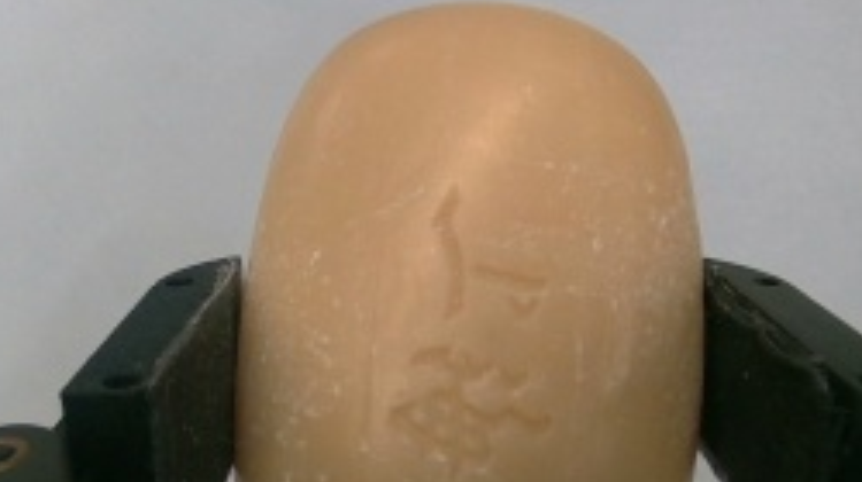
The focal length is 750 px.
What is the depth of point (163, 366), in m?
0.074
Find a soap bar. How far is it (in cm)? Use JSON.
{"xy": [470, 321], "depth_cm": 7.7}
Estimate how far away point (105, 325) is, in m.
0.185
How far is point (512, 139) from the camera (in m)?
0.080
